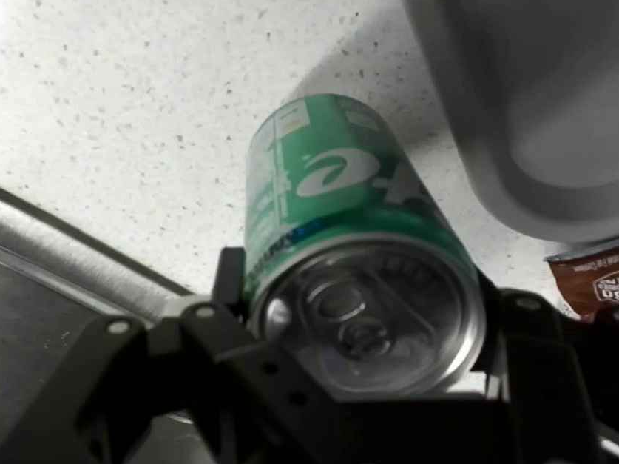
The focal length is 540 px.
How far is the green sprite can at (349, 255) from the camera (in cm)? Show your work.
Physical size ≈ 5.4 cm
Edge pixels: (250, 318), (434, 202)
Size in pixels = √((434 - 250)² + (318 - 202)²) = 218 px
Depth = focal length × physical size / size in pixels = 540 × 5.4 / 218 = 13.4 cm
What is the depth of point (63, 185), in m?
0.255
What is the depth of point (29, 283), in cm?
29.8
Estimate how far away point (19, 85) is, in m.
0.226
